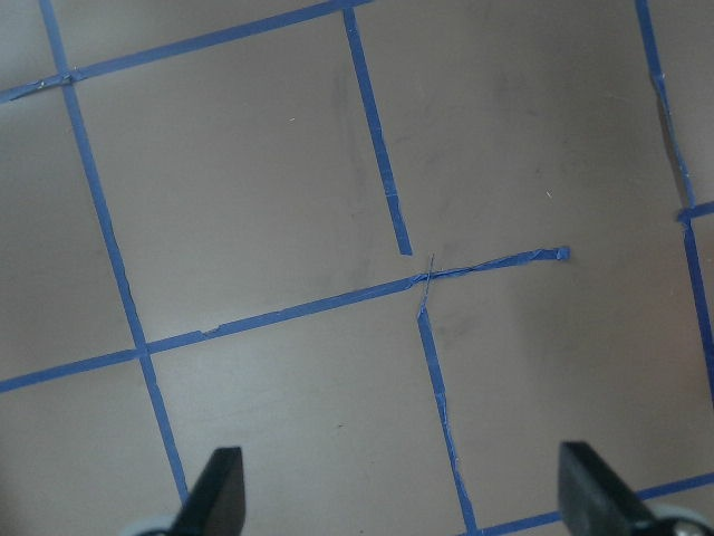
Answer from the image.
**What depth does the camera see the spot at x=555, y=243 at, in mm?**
446 mm

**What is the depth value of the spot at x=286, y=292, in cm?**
45.2 cm

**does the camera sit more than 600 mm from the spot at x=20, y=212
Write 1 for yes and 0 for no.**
0

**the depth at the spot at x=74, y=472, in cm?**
47.2 cm

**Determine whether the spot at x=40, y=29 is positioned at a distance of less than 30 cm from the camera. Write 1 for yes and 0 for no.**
0

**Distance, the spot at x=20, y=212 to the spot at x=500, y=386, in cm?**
44.3 cm

